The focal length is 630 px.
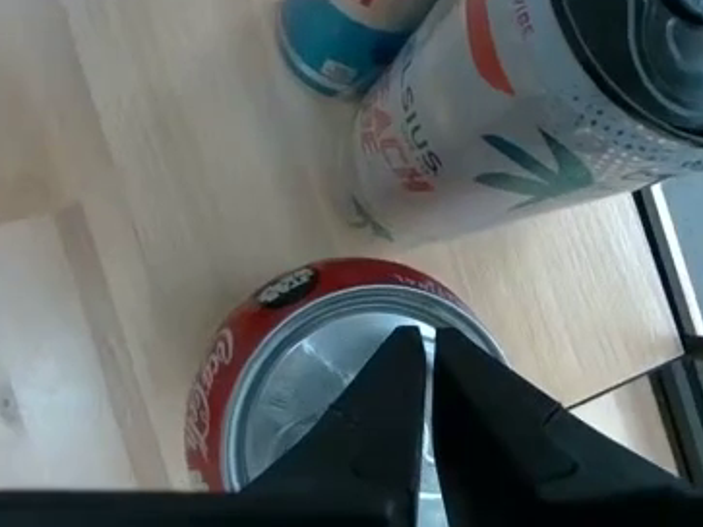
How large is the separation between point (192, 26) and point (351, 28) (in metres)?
0.08

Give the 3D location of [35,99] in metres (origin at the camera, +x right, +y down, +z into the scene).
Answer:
(-0.126, -0.066, 0.254)

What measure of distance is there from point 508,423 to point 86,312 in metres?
0.22

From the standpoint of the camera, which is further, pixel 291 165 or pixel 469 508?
pixel 291 165

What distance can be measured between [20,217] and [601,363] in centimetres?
24.0

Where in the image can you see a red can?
(322,402)

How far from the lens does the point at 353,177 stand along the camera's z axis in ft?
0.67

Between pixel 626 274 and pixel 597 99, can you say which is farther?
pixel 626 274

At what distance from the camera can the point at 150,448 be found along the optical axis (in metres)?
0.26

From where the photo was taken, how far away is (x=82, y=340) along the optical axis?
253 millimetres

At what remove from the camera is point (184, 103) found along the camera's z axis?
8.85 inches

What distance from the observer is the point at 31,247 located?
251mm

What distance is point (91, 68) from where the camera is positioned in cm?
21.9

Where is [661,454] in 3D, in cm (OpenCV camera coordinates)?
(15.6, 9.6, 31.0)

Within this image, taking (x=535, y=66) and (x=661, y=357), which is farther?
(x=661, y=357)

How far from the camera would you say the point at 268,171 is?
23.0 centimetres

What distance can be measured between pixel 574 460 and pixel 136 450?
0.23m

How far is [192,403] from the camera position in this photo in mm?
115
